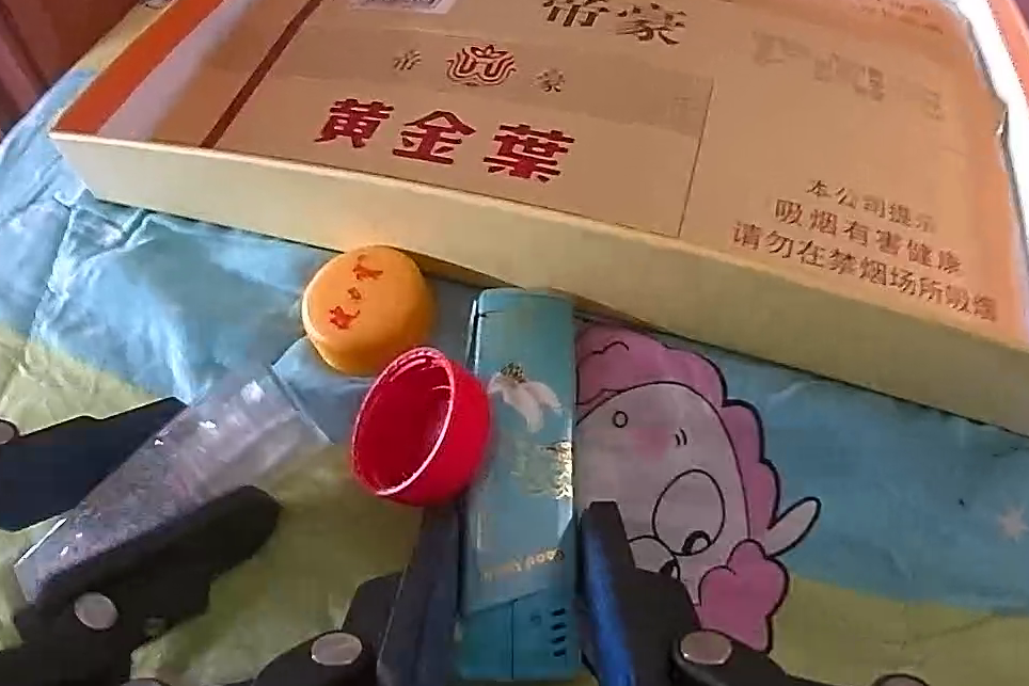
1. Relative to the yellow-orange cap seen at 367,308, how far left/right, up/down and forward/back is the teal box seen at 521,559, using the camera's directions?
3.4cm right; 4.7cm down; 2.6cm back
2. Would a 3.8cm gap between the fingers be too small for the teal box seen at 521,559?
no
